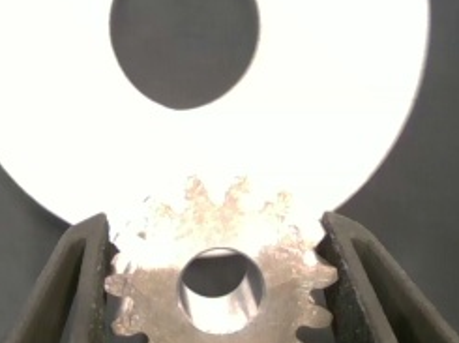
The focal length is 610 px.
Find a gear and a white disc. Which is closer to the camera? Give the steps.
Gear: pixel (220, 334), depth ≈ 11.2 cm
White disc: pixel (300, 130), depth ≈ 18.4 cm
Comparison: 11.2 < 18.4
Closer to the camera: gear
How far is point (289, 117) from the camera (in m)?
0.184
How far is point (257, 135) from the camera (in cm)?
18.4
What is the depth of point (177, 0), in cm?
18.6
